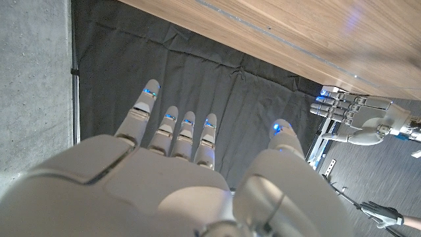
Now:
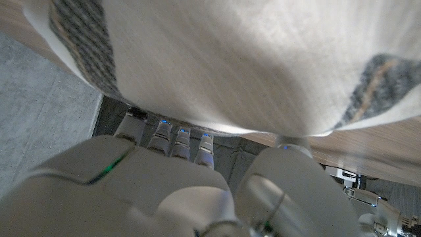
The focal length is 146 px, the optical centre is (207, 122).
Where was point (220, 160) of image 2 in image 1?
[218, 83]
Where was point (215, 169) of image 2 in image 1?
[214, 91]
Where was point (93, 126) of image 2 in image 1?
[68, 38]
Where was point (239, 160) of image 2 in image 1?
[238, 81]
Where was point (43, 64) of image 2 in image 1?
out of view
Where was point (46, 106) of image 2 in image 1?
out of view
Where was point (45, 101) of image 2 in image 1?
out of view
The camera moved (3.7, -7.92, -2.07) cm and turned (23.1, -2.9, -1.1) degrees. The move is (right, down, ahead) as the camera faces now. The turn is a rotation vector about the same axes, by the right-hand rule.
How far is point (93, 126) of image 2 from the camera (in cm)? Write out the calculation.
In image 1: (68, 38)
Lens distortion: small, but non-square pixels can throw off triangulation
Depth by eye ≈ 73.6 cm
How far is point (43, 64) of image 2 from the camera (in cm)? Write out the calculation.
In image 1: out of view, so can't triangulate
Depth by eye ≈ 41.0 cm
